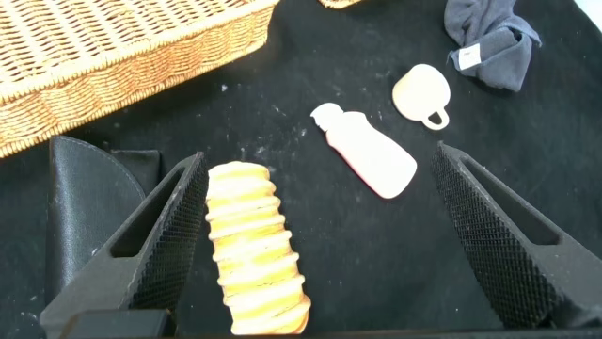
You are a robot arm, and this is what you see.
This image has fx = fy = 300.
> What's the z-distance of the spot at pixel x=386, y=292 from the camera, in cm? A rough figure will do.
29 cm from the camera.
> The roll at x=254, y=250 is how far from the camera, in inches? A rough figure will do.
Roughly 9 in from the viewpoint.
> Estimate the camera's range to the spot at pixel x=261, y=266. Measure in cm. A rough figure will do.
22 cm, roughly.
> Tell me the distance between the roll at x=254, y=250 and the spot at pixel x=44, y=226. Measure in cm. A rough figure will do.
Looks like 16 cm.
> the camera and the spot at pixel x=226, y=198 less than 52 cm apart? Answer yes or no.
Yes.
